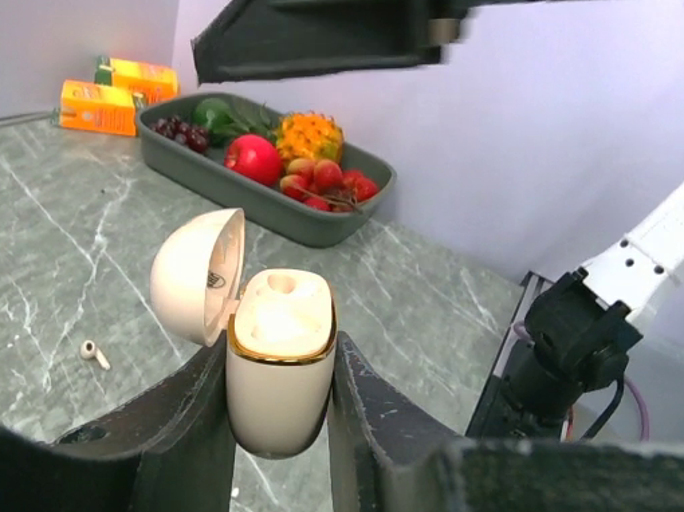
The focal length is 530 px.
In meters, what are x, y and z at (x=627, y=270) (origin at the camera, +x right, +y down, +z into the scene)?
(0.235, 0.012, 0.446)

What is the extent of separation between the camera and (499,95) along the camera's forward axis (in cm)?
73.5

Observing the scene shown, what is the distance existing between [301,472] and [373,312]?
9.32 inches

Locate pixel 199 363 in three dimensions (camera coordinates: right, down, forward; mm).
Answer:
(-31, 23, 110)

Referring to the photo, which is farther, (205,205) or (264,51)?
(205,205)

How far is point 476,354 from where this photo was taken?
1.977 feet

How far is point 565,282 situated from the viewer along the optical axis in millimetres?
477

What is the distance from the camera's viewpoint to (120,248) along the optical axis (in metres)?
0.564

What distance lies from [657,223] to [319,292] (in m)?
0.409

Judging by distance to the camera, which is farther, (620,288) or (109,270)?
(109,270)

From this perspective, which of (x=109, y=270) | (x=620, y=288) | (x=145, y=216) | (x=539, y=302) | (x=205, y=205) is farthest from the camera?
(x=205, y=205)

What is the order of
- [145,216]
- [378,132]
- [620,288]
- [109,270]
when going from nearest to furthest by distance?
[620,288]
[109,270]
[145,216]
[378,132]

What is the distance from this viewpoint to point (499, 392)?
21.64 inches

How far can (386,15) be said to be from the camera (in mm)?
192

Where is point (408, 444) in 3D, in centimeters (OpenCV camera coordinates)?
(0.9, 2.6, 7.2)

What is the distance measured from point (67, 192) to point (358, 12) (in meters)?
0.545

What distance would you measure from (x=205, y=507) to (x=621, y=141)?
2.423ft

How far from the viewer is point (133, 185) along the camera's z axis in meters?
0.675

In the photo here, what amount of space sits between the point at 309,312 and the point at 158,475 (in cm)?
5.9

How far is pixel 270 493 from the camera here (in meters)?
0.383

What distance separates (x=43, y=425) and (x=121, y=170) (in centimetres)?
41.4

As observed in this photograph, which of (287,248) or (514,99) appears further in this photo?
(514,99)

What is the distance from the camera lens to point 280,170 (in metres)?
0.734
